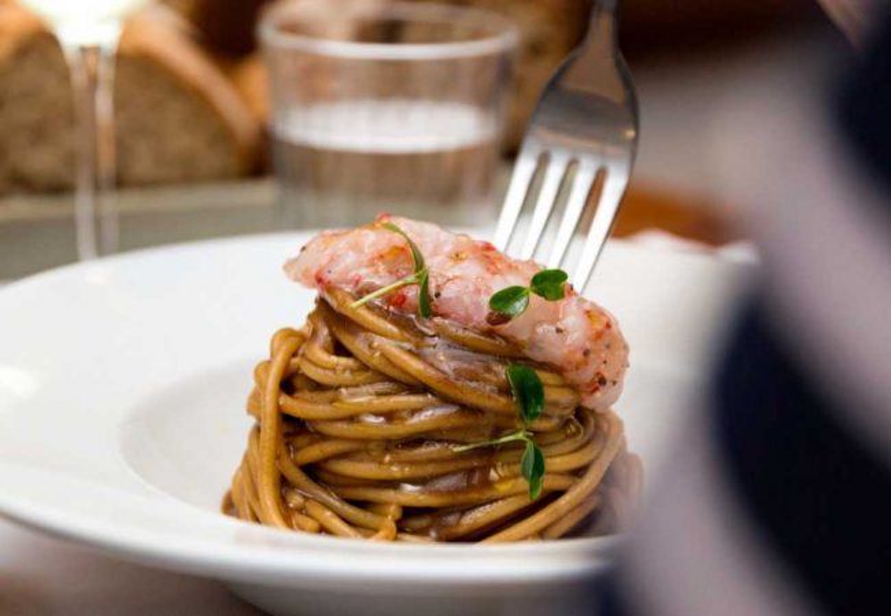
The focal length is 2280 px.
range the garnish leaf near (527,391) to the green herb sprig near (528,415) = 0.5 cm
the green herb sprig near (528,415) range from camera = 44.8 cm
the wine glass stem near (93,148) minus the seared shrimp near (469,298) depth = 34.4 cm
range to point (845,162) = 29.0 cm
